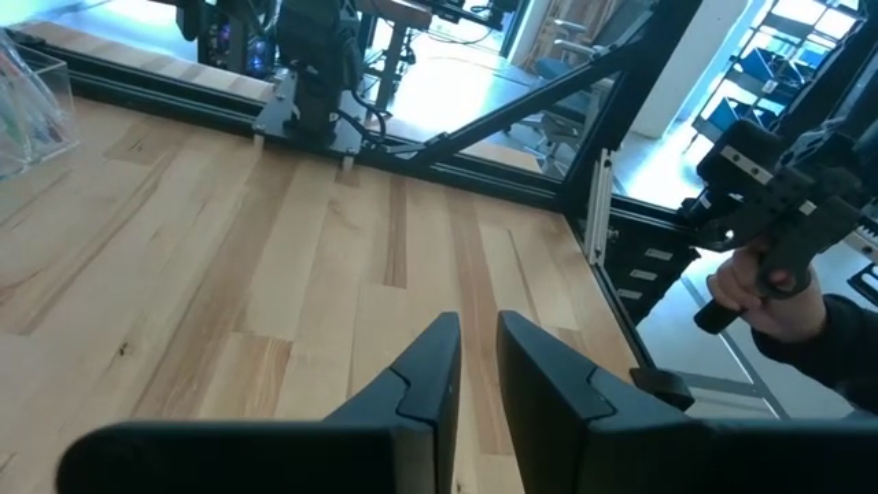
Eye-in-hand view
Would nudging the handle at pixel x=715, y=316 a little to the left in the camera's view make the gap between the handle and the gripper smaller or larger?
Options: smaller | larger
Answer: smaller
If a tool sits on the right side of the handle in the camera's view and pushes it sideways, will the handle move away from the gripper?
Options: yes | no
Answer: no
